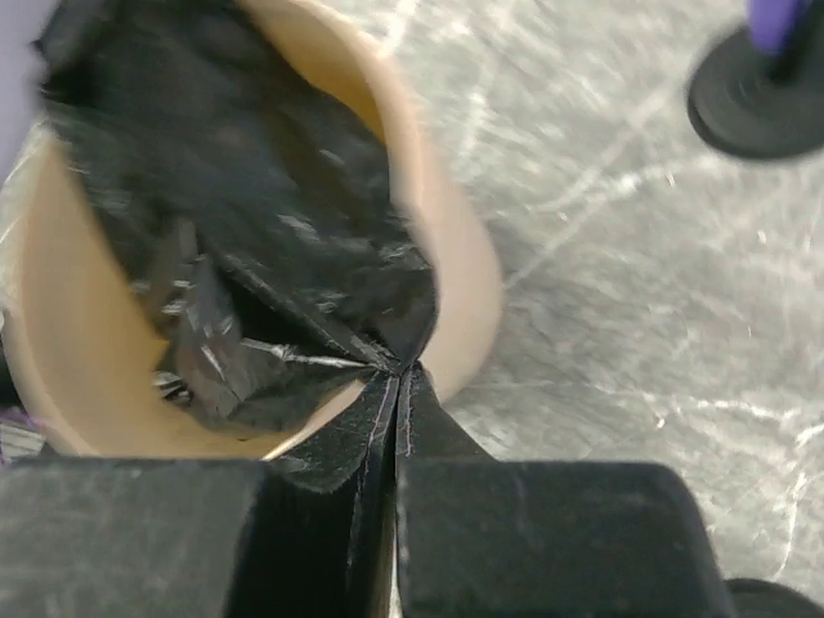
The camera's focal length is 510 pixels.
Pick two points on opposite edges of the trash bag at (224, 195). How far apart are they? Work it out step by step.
Actual size ~ 13.8 cm
Opposite edges: (108, 242), (374, 135)
Size in pixels = sqrt((374 - 108)**2 + (242 - 135)**2) = 287 px
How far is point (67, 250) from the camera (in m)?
0.290
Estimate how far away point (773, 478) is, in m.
0.342
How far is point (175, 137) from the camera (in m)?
0.227
